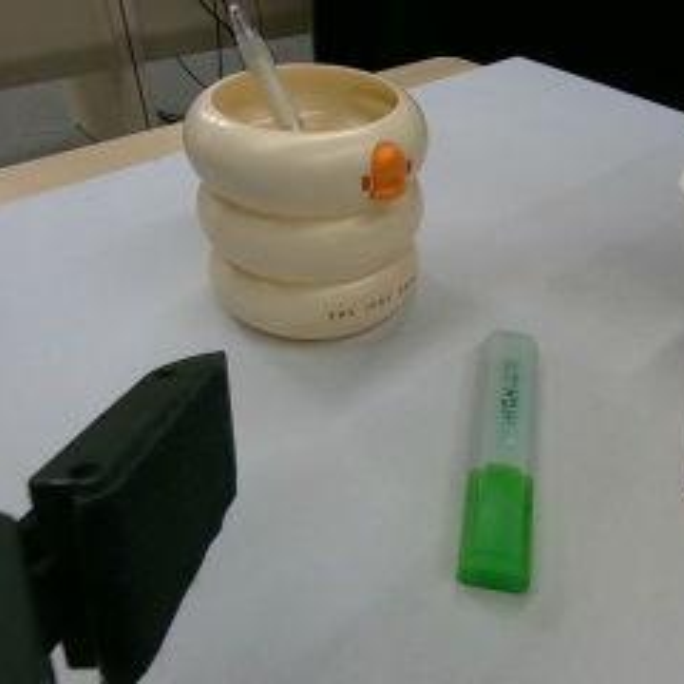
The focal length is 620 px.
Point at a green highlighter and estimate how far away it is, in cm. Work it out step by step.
Location: (500, 457)
Edges: (472, 460), (535, 462)
Size in pixels = √((535 - 472)² + (462 - 460)²) = 63 px
Real size ≈ 2.4 cm
Distance from the camera = focal length · real size / size in pixels = 620 · 2.4 / 63 = 23.6 cm
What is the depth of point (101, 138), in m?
1.935
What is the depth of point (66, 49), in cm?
147.6
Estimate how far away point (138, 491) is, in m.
0.068
